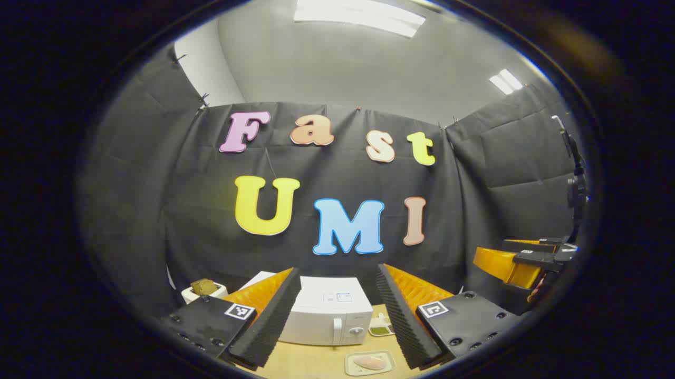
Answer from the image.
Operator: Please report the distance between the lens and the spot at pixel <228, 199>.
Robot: roughly 756 mm
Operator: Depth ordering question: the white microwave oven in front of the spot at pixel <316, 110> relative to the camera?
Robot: yes
